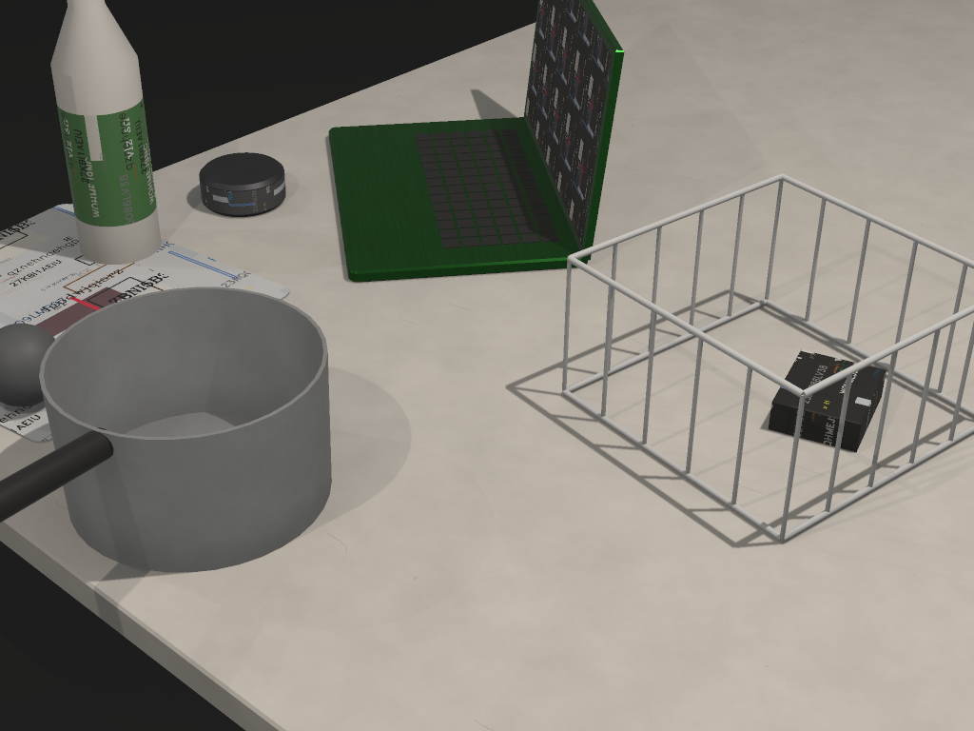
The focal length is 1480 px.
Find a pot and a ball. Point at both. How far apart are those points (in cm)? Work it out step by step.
Pot: at (179, 391), depth ≈ 117.1 cm
Ball: at (22, 364), depth ≈ 115.3 cm
Difference in the image plane ≈ 12.0 cm
Depth difference = 117.1 − 115.3 = 1.8 cm
Straight-line distance = √(difference in the image plane² + depth difference²) = √(12.0² + 1.8²) = 12.1 cm
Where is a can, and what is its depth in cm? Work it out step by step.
Location: (243, 185)
Edge pixels: (201, 189), (284, 180)
Size in the image = √((284 − 201)² + (189 − 180)²) = 83 px
Physical size ≈ 8.2 cm
Distance = focal length × physical size / size in the image = 1480 × 8.2 / 83 = 146.2 cm
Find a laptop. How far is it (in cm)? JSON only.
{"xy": [488, 168], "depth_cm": 154.7}
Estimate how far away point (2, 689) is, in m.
1.886
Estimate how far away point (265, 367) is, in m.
1.154
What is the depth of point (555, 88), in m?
1.511
